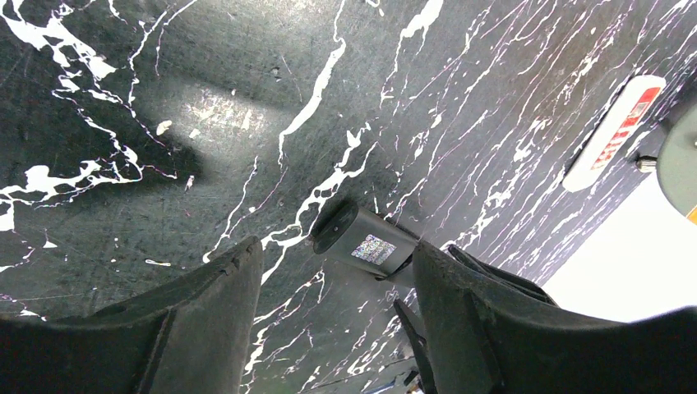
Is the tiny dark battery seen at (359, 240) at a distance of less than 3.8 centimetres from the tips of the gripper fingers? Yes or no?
No.
